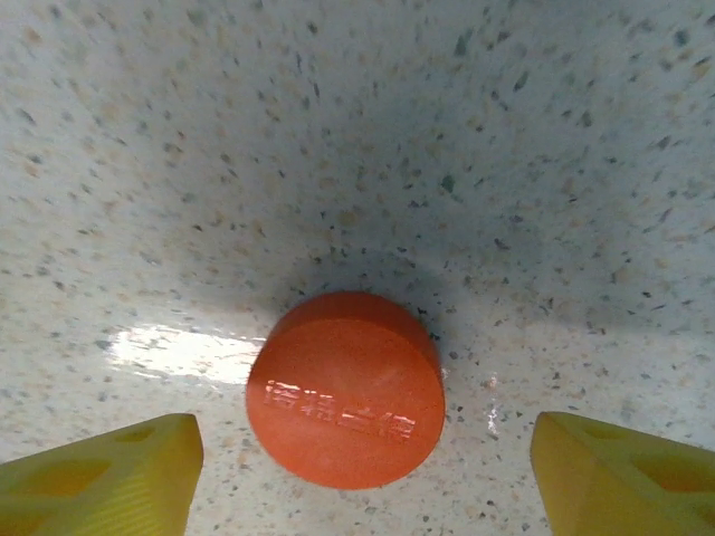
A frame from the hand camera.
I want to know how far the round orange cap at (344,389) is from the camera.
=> 10.7 centimeters.
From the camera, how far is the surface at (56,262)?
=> 12.4 centimeters.
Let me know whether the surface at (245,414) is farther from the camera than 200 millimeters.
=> No.
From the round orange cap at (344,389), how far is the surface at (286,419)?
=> 1.8 centimeters.
